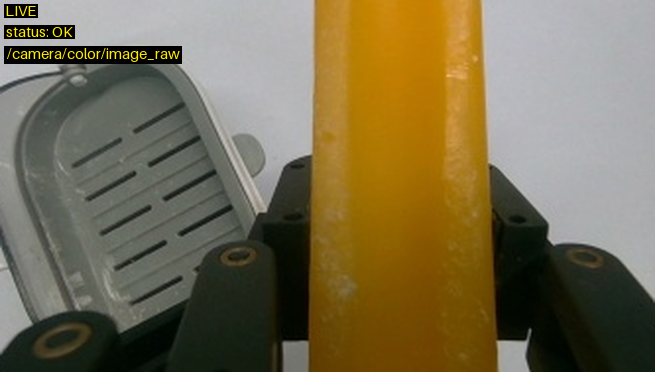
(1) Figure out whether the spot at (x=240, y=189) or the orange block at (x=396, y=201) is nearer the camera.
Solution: orange block at (x=396, y=201)
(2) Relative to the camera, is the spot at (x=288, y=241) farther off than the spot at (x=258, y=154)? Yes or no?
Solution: No.
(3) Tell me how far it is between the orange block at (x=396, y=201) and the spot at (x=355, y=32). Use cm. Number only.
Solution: 3.3
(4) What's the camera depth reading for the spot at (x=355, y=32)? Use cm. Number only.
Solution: 8.0
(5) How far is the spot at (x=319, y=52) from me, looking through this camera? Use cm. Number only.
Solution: 8.2
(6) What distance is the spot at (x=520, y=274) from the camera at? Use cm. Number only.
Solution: 7.9
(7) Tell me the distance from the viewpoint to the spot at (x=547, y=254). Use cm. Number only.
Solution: 7.5
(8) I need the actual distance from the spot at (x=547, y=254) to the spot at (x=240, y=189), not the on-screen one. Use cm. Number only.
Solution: 12.1
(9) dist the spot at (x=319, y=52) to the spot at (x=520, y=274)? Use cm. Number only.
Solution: 5.8
